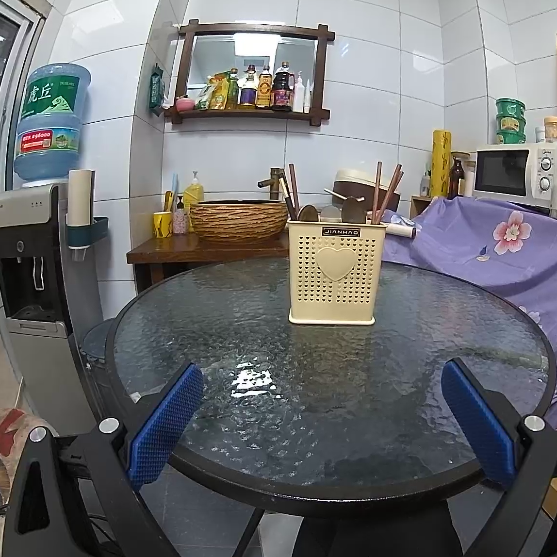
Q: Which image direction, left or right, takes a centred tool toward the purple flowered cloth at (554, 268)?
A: right
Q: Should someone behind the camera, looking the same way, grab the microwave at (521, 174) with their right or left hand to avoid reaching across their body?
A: right
